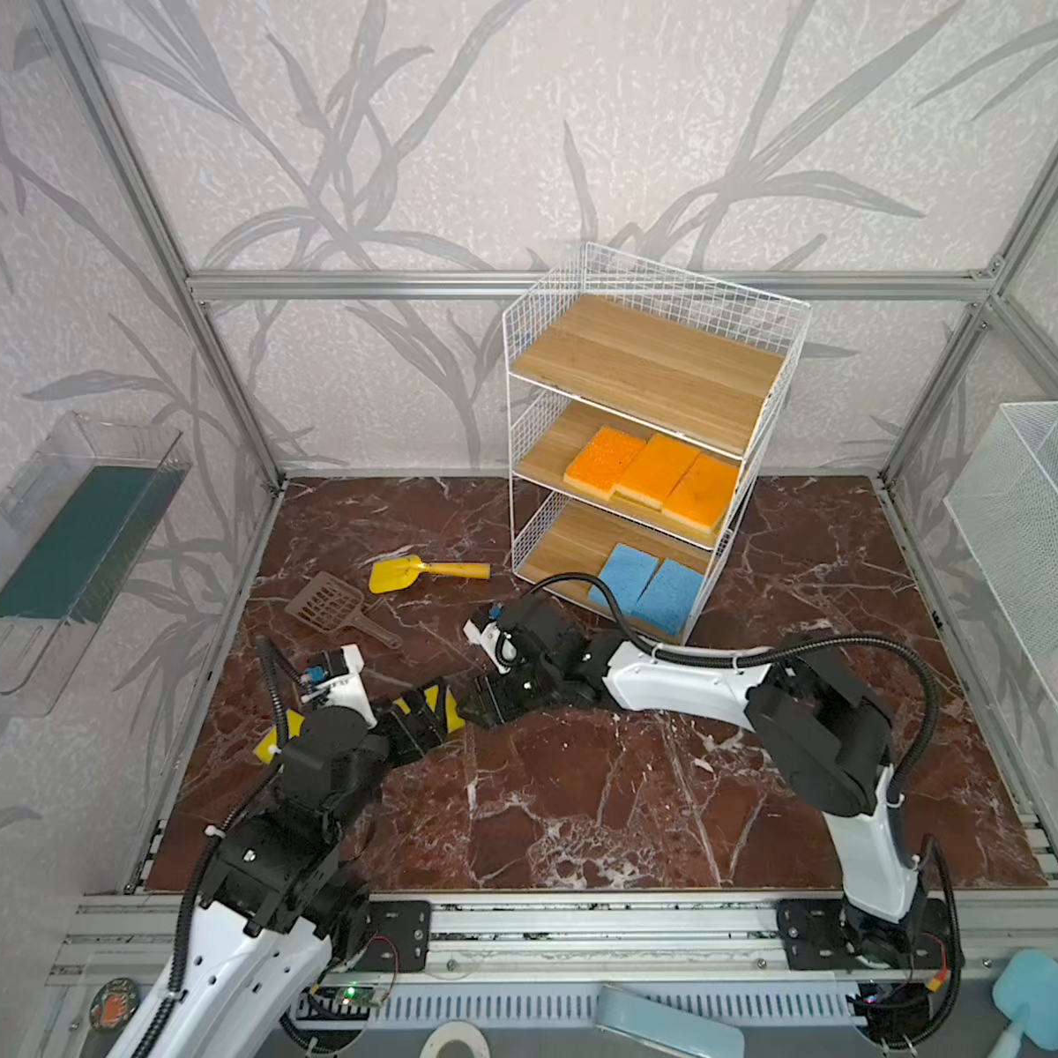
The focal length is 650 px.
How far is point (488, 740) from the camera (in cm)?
91.0
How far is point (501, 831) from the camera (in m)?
0.834
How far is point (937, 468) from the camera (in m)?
1.160
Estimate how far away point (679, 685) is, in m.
0.600
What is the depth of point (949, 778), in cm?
88.1
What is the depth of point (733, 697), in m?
0.546
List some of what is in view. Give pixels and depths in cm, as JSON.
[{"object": "brown slotted litter scoop", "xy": [326, 601], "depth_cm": 105.4}, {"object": "yellow plastic scoop", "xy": [394, 572], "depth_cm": 107.7}]
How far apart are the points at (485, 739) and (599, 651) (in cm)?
30.7
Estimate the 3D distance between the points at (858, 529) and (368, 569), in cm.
86.4
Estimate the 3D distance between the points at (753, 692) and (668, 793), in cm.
39.9
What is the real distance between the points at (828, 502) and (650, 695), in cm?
72.9
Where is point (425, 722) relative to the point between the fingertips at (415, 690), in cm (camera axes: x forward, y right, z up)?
-9.3, 3.0, -1.0
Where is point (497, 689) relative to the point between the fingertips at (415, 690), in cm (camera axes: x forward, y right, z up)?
2.5, 9.5, -0.5
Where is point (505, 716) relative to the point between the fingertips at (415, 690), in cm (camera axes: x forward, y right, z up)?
1.8, 10.6, -3.6
